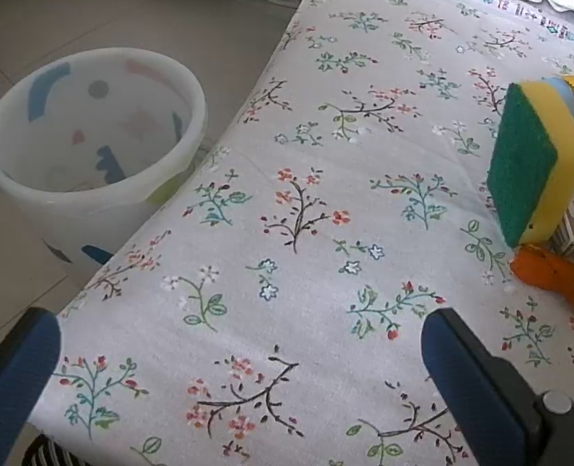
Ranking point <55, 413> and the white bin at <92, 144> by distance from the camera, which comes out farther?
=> The white bin at <92, 144>, it's more distant.
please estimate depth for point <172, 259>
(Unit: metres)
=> Approximately 0.230 m.
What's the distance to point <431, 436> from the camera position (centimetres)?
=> It's about 18.1 cm away.
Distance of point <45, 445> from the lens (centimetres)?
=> Point <45, 445> sits about 40.0 cm away.
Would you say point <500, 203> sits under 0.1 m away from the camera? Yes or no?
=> No
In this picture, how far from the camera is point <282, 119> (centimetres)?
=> Roughly 29.3 cm.
